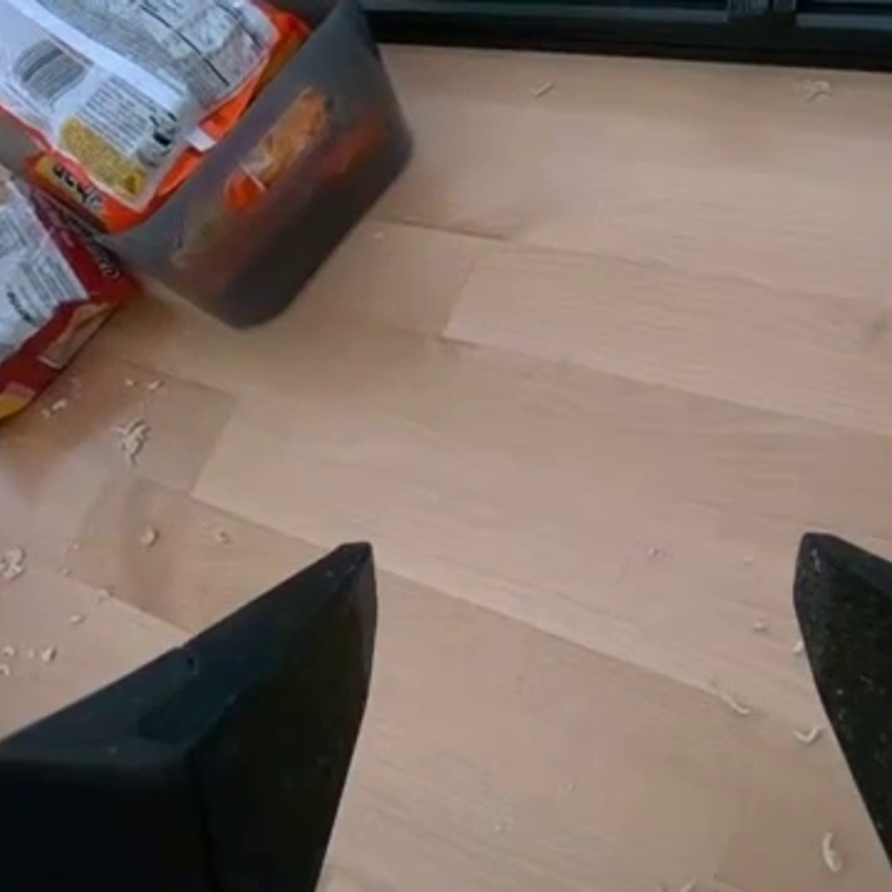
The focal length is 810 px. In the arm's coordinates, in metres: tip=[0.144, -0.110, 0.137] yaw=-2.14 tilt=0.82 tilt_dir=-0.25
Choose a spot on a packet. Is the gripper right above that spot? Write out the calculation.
Packet: at (6, 293)
Going straight down, the gripper lands at: (714, 698)
Error right in the picture ≈ -0.285 m
Error up in the picture ≈ 0.176 m
Picture right, in the arm's axes = (cos(yaw), sin(yaw)) = (cos(-2.14), sin(-2.14)) = (-0.539, -0.842)
Picture up, in the arm's axes = (-sin(yaw), cos(yaw)) = (0.842, -0.539)
Move = error right × picture right + error up × picture up = -0.285 × (-0.539, -0.842) + 0.176 × (0.842, -0.539) = (0.302, 0.145) m
Target = tip + move = (0.144, -0.110) + (0.302, 0.145) = (0.446, 0.035) m
Length of the move = √(0.302² + 0.145²) = 0.335 m
Lined up (within 0.02 m)? 0.335 ≥ 0.02, so no
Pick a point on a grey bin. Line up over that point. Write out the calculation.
Grey bin: at (276, 244)
Going straight down, the gripper lands at: (714, 698)
Error right in the picture ≈ -0.153 m
Error up in the picture ≈ 0.178 m
Picture right, in the arm's axes = (cos(yaw), sin(yaw)) = (cos(-2.14), sin(-2.14)) = (-0.539, -0.842)
Picture up, in the arm's axes = (-sin(yaw), cos(yaw)) = (0.842, -0.539)
Move = error right × picture right + error up × picture up = -0.153 × (-0.539, -0.842) + 0.178 × (0.842, -0.539) = (0.232, 0.033) m
Target = tip + move = (0.144, -0.110) + (0.232, 0.033) = (0.376, -0.077) m
Length of the move = √(0.232² + 0.033²) = 0.234 m
Lined up to begin with (within 0.02 m)? 0.234 ≥ 0.02, so no
